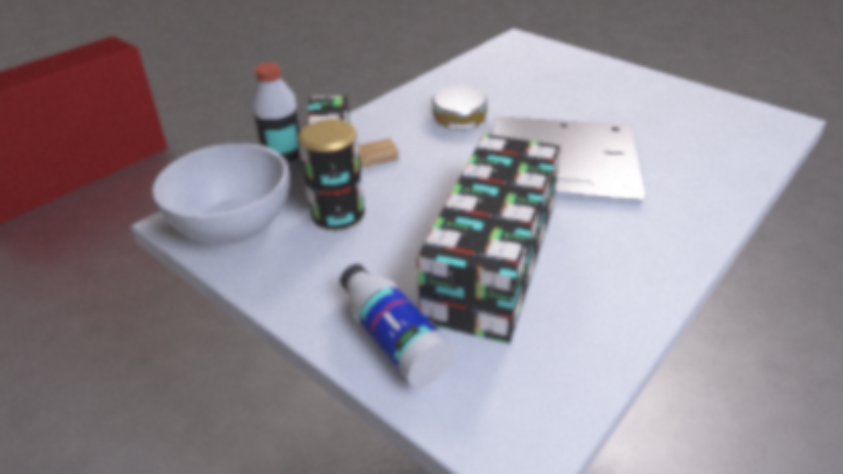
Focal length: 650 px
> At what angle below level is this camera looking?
40°.
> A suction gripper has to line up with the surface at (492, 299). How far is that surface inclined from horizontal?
90°.
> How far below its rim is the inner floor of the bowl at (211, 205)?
62 mm.
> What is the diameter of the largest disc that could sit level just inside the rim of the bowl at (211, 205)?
141 mm.
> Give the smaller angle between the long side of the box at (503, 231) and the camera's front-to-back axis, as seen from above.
21°.
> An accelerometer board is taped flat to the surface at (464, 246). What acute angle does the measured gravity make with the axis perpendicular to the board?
0°.
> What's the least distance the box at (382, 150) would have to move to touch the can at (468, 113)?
88 mm.
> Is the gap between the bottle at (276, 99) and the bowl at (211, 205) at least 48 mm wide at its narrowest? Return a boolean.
False
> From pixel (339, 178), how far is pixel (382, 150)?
171 mm.
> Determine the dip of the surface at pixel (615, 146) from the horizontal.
1°.
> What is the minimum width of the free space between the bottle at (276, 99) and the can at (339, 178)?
92 mm.
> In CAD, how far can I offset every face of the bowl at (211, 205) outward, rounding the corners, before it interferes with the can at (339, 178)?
20 mm.
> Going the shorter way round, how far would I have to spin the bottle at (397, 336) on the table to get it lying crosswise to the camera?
55°.
